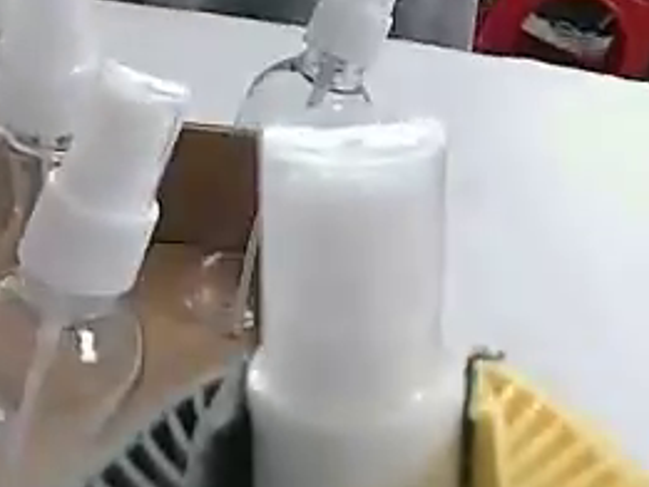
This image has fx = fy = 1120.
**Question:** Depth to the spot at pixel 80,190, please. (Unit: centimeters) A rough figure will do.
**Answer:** 21

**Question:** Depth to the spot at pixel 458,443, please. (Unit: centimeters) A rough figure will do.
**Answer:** 12

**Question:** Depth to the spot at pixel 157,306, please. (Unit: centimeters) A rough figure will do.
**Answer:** 39

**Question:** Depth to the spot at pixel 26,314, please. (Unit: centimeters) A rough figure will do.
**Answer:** 23

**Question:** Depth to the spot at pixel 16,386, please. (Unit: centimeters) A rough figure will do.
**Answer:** 24

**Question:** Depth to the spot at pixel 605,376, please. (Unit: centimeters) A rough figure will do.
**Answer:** 45

